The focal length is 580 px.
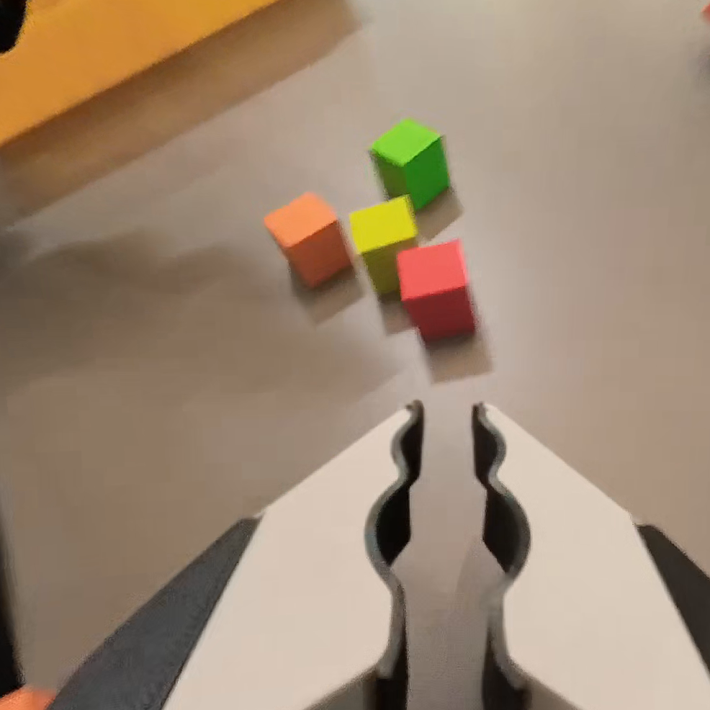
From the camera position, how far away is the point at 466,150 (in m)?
0.311

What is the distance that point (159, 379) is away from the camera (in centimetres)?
27.5

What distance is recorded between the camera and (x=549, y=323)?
0.751ft

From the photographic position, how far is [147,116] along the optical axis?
16.65 inches

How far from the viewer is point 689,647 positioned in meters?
0.062

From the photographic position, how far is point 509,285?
0.247 meters

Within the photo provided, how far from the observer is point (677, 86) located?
0.966 ft

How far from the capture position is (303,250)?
26.6cm

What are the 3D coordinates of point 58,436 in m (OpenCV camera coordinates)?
(-0.124, 0.039, 0.272)

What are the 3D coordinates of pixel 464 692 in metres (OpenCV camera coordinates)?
(0.032, 0.100, 0.154)

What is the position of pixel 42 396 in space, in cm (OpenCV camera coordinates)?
(-13.8, 2.4, 29.1)

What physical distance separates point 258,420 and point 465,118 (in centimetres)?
19.8

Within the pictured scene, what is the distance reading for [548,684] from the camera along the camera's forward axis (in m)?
0.060
